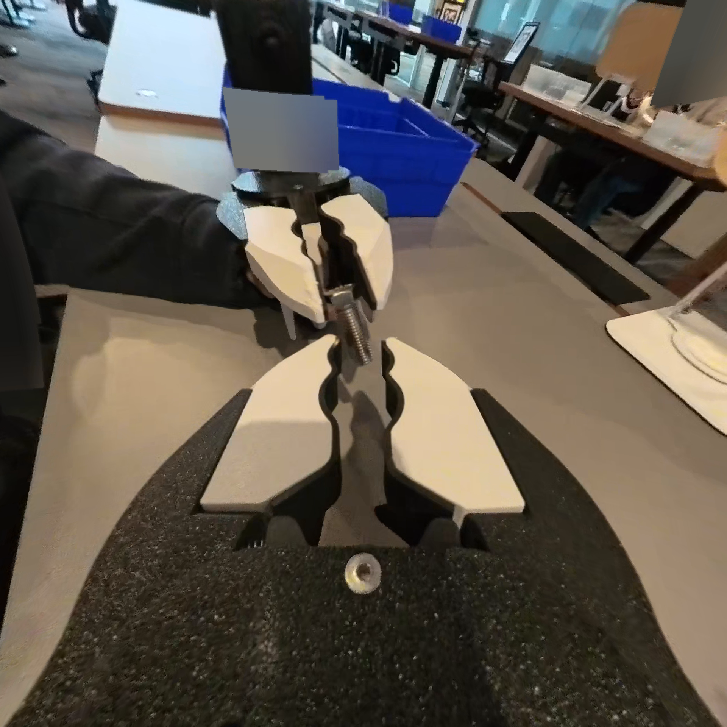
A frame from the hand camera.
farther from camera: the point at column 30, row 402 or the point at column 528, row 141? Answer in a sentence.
When the point at column 30, row 402 and the point at column 528, row 141 are compared by camera distance, the farther is the point at column 528, row 141.
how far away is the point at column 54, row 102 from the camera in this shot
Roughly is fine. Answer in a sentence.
The point at column 54, row 102 appears at a camera distance of 2.09 m.
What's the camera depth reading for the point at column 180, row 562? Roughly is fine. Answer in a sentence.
The point at column 180, row 562 has a depth from the camera of 0.05 m.
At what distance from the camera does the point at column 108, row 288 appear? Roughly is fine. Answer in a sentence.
The distance between the camera and the point at column 108, row 288 comes out to 0.24 m.
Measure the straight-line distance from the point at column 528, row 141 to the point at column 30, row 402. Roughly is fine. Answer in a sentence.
The real-world distance between the point at column 528, row 141 and the point at column 30, row 402 is approximately 2.72 m.
